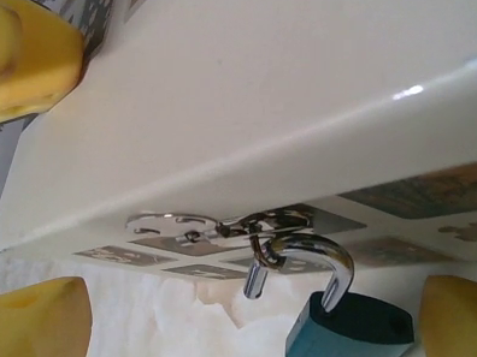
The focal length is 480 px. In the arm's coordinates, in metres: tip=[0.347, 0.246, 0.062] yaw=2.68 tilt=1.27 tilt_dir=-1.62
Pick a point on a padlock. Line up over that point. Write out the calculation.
Padlock: at (347, 338)
Going straight down, the gripper lands at: (336, 316)
Error right in the picture ≈ 0.001 m
Error up in the picture ≈ -0.004 m
Picture right, in the arm's axes = (cos(yaw), sin(yaw)) = (cos(2.68), sin(2.68)) = (-0.895, 0.445)
Picture up, in the arm's axes = (-sin(yaw), cos(yaw)) = (-0.445, -0.895)
Move = error right × picture right + error up × picture up = 0.001 × (-0.895, 0.445) + (-0.004) × (-0.445, -0.895) = (0.001, 0.004) m
Target = tip + move = (0.347, 0.246) + (0.001, 0.004) = (0.348, 0.250) m
Distance to move = √(0.001² + 0.004²) = 0.004 m
Lined up before moving (within 0.02 m)? 0.004 < 0.02, so yes
